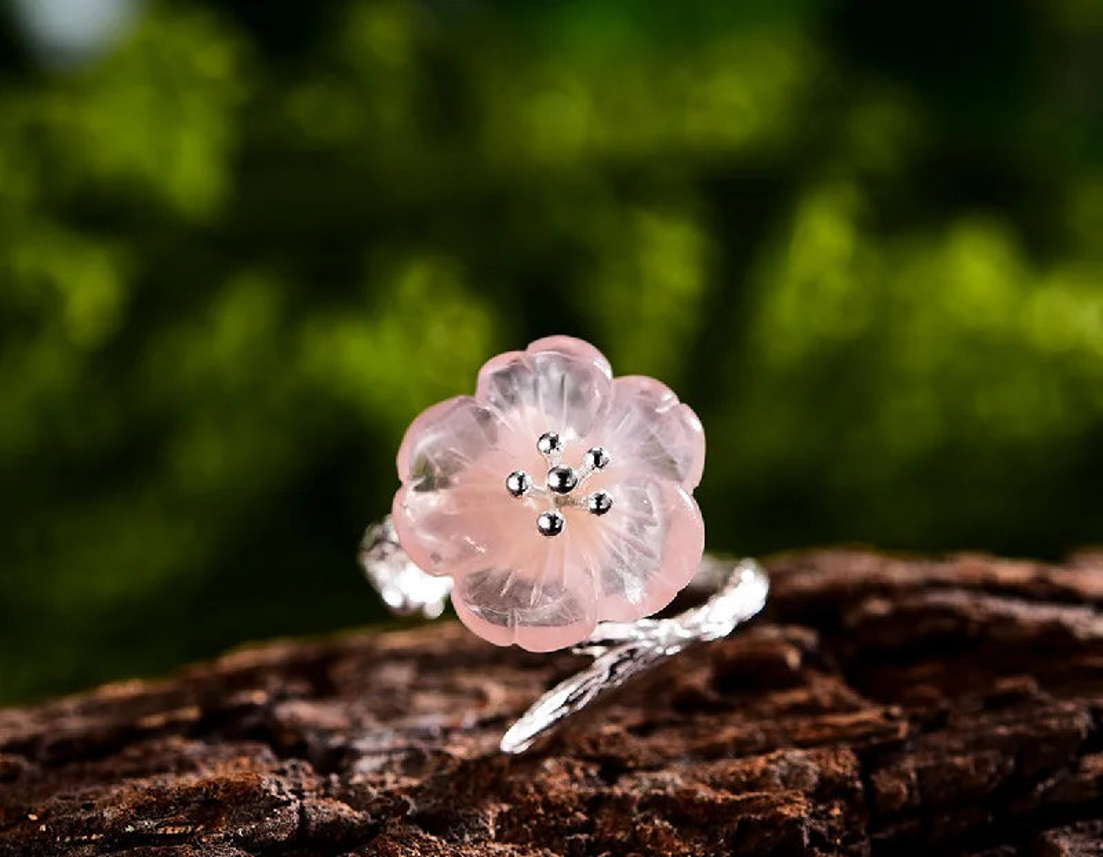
Query: width of the ring located at [559, 522] (inches)?
Result: The ring located at [559, 522]: about 0.7 in.
Query: Please tell me the depth of the carved flower petal located at [451, 484] as seen from the camera. Measure in inches.
Result: Roughly 3.7 in.
Query: how far apart the flower center stamen located at [561, 484] and the carved flower petal located at [451, 484]
Measure in inches.
Result: My estimate is 0.2 in.
